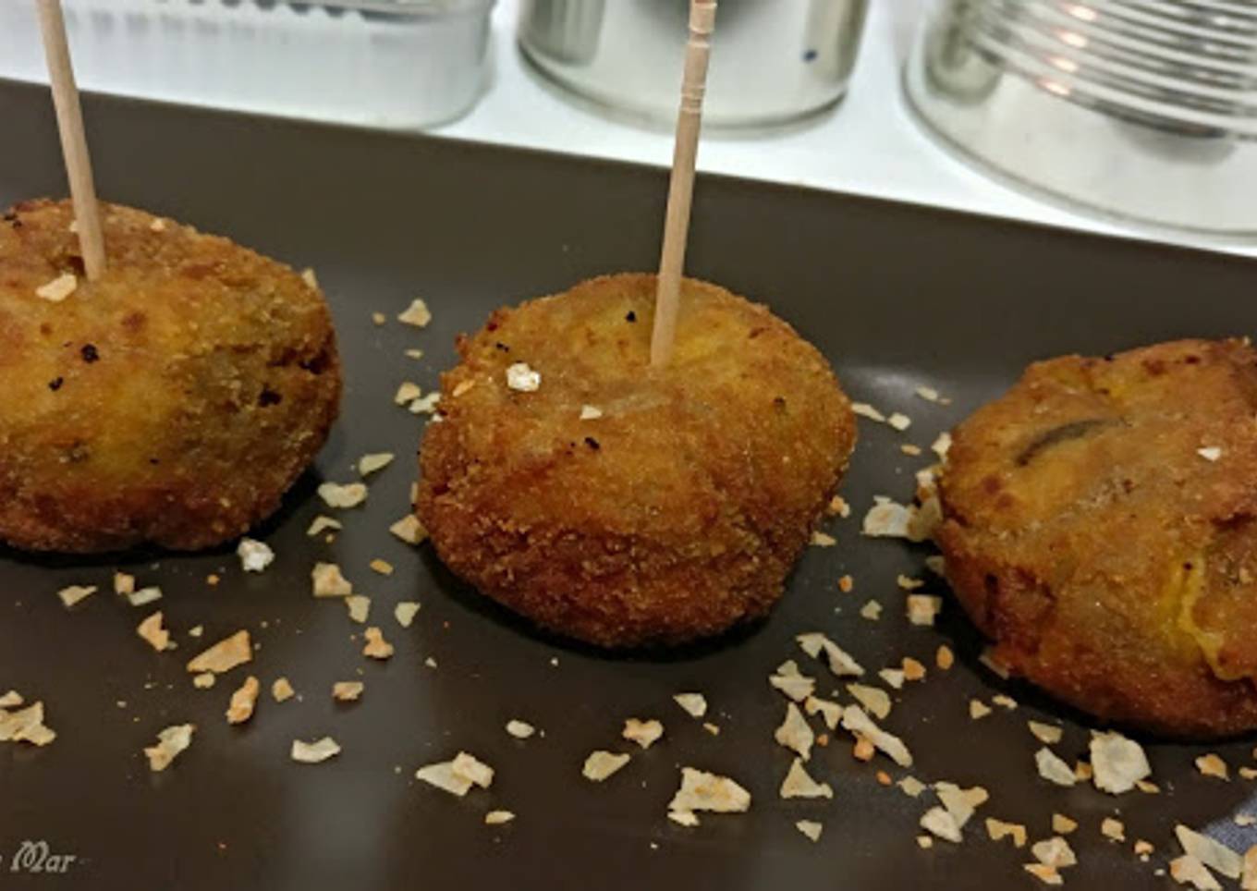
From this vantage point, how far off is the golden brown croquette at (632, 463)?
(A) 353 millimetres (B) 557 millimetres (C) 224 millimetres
C
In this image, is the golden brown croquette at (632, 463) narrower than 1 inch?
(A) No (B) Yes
A
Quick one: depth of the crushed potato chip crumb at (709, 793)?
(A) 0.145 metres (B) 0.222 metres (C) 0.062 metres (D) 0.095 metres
B
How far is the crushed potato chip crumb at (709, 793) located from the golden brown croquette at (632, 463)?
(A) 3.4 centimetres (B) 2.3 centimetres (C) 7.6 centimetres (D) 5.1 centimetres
A
